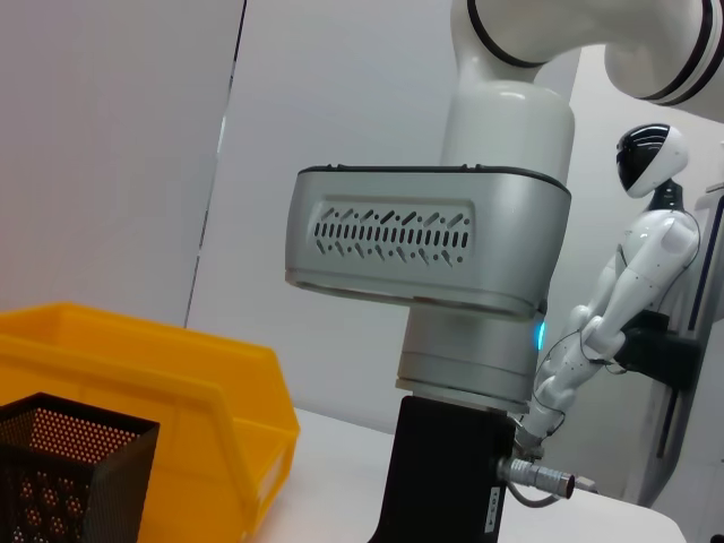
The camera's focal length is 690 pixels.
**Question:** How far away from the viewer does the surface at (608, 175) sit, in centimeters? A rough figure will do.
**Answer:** That's 232 cm.

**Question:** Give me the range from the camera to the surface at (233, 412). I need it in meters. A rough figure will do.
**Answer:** 0.55 m, roughly.

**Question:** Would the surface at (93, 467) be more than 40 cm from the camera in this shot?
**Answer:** no

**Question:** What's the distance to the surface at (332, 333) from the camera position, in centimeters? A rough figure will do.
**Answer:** Looks like 83 cm.

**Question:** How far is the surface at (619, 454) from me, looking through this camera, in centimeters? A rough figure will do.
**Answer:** That's 235 cm.

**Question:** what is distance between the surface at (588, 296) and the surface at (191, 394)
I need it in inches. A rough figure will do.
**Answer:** Looks like 84 in.

